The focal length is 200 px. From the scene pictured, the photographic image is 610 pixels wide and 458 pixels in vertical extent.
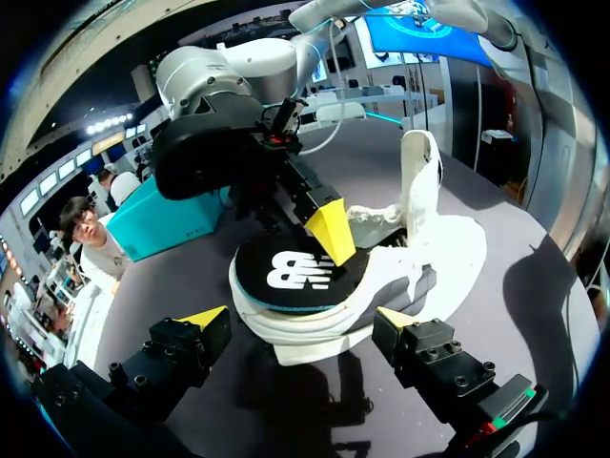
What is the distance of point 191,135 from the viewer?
0.336 feet

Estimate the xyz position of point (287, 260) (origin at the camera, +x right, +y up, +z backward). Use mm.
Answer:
(-10, -17, -133)

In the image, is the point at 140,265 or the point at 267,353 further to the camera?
the point at 140,265

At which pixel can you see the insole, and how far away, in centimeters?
(277, 272), 12.6 centimeters

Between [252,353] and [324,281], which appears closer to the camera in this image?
[324,281]

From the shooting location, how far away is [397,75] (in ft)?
7.881

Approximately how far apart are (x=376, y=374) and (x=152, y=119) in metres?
6.955

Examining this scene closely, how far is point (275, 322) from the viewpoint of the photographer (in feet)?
0.442

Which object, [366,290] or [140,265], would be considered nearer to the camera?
[366,290]

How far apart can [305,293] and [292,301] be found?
0.034 feet

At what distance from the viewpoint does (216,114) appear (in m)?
0.121

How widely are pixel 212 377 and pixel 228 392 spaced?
0.100 ft

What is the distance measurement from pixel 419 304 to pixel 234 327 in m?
0.213

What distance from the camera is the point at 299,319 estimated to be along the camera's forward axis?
132 mm

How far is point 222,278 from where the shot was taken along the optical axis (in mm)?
300

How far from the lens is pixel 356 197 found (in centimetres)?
37.4

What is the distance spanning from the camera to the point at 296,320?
133 millimetres

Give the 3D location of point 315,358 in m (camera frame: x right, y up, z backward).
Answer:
(0.012, -0.122, -0.172)
